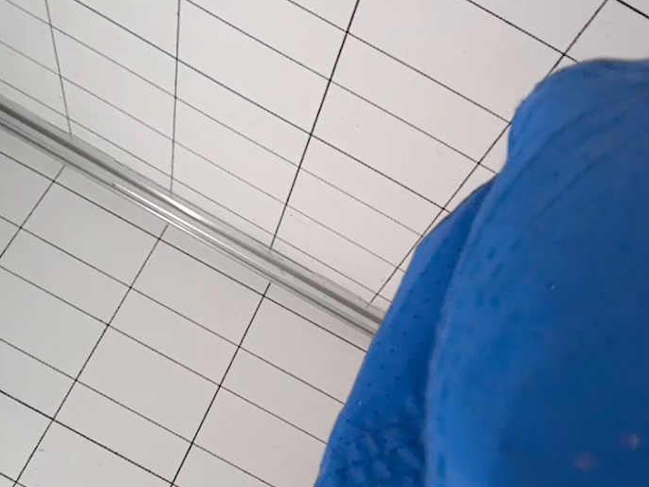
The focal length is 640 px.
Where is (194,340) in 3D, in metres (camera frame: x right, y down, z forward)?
(-0.180, 0.127, 0.851)

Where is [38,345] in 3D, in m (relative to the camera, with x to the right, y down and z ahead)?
(-0.371, 0.125, 0.790)

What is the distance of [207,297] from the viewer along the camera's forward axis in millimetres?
883

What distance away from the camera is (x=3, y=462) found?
71.5 centimetres

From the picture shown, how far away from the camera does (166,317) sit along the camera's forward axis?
854 mm

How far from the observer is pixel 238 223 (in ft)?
2.954

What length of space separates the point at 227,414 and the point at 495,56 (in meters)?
0.515

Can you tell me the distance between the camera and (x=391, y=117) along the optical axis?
63.4cm

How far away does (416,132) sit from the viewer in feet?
2.084

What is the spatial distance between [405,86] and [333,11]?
8.7cm

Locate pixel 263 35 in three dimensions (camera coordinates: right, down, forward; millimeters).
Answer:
(-59, -173, 623)

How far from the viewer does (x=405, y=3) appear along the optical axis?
53.8 cm

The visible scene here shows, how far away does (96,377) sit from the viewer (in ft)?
2.596

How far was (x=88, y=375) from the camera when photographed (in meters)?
0.791

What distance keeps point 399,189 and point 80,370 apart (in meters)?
0.451
